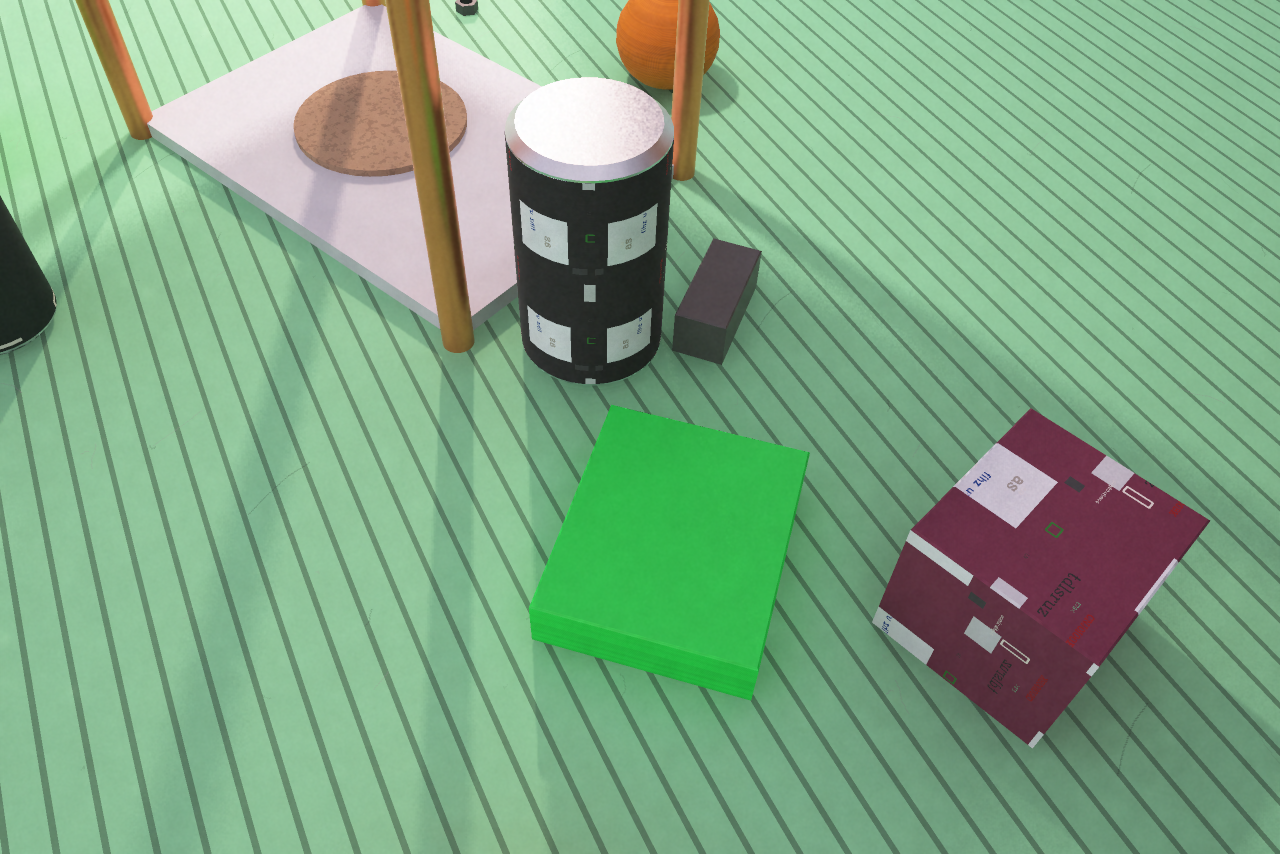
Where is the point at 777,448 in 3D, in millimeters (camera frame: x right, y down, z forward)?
(56, 9, 426)

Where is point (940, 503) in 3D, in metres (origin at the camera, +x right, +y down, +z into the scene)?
(0.104, 0.027, 0.360)

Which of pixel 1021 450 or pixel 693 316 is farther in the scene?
pixel 693 316

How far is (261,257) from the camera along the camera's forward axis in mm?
526

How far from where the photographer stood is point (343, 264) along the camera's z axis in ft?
1.721

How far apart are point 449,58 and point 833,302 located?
28.8 centimetres

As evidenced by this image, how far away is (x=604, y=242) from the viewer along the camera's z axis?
1.340 ft

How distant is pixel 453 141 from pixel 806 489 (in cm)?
28.2

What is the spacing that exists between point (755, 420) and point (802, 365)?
0.042 meters

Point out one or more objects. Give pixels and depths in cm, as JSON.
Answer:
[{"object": "can", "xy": [590, 226], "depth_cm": 40.1}, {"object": "box", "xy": [672, 551], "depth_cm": 39.3}]

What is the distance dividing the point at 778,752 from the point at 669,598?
2.62 inches

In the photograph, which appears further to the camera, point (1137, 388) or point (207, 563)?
point (1137, 388)

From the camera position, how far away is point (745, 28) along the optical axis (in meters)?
0.679

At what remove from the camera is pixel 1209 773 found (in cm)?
37.1

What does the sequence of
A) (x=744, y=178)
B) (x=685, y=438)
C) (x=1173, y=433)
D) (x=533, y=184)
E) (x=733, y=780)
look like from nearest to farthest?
(x=733, y=780)
(x=533, y=184)
(x=685, y=438)
(x=1173, y=433)
(x=744, y=178)

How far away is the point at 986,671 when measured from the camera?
368 mm

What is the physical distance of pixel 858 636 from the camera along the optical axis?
40.1 cm

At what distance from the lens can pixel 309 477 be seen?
1.446 feet
